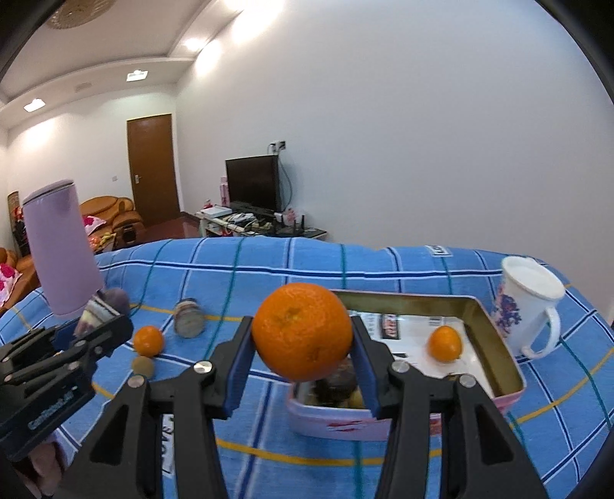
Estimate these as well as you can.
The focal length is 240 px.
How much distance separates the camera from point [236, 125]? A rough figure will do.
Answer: Looks like 206 centimeters.
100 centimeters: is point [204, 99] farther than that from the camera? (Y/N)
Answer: Y
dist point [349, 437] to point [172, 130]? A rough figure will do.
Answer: My estimate is 489 centimeters.
